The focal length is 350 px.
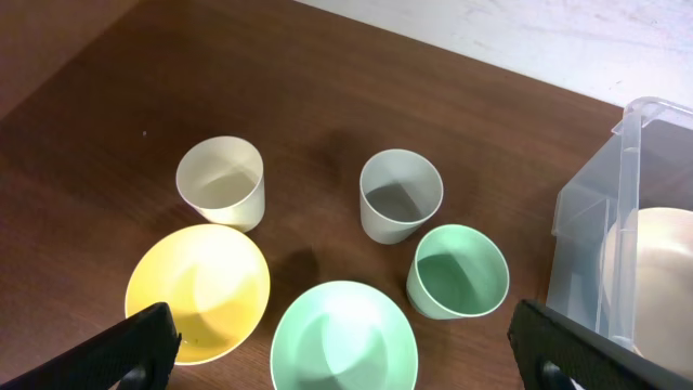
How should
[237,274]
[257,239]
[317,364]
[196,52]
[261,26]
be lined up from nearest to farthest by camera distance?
1. [317,364]
2. [237,274]
3. [257,239]
4. [196,52]
5. [261,26]

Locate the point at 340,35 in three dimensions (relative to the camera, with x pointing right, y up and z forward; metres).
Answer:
(-0.010, 0.250, 0.544)

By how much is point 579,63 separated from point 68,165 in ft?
2.198

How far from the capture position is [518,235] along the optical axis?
0.398 meters

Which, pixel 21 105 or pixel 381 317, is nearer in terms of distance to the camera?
pixel 381 317

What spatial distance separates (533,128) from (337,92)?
0.272m

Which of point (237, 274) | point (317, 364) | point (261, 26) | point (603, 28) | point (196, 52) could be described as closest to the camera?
point (317, 364)

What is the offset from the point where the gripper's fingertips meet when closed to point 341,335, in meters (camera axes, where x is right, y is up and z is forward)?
(-0.004, -0.099, 0.239)

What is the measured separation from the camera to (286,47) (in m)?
0.526

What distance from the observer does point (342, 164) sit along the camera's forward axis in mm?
431

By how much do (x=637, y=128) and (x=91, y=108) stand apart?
1.954ft

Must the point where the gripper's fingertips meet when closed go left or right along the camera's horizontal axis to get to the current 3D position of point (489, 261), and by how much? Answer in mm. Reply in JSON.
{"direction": "right", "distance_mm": 126}

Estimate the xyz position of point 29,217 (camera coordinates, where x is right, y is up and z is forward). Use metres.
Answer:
(-0.343, -0.023, 0.376)

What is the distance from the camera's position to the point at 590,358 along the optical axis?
66mm

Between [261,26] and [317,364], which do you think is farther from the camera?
[261,26]

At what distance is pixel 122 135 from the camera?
43.3cm

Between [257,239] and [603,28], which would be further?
[603,28]

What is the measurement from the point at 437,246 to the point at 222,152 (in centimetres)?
22.7

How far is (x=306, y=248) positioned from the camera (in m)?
0.377

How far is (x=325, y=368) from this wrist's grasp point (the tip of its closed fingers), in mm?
258

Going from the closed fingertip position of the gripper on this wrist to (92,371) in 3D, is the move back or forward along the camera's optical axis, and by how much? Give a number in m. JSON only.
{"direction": "back", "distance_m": 0.030}

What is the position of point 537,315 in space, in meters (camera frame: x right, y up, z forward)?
(0.046, -0.029, 0.084)

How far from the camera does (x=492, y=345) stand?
1.115ft

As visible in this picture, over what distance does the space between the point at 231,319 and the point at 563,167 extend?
0.433 meters

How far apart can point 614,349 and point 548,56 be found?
0.533 meters

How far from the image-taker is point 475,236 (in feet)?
1.006

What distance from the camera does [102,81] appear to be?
1.554ft
